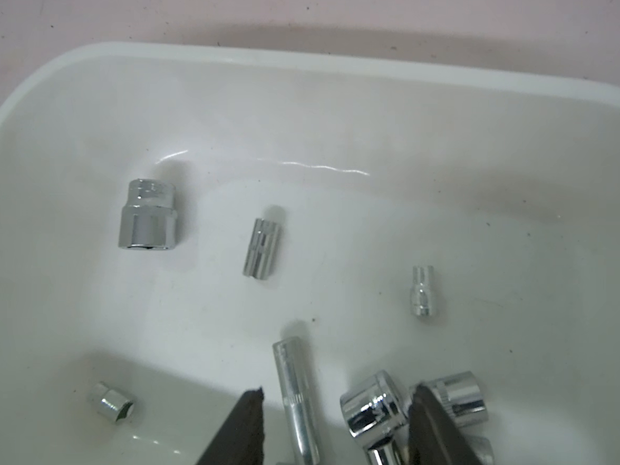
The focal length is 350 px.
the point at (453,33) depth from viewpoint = 0.167 meters
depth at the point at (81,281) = 0.178 meters
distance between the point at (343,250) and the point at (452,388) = 0.069 meters
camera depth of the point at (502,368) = 0.144 meters
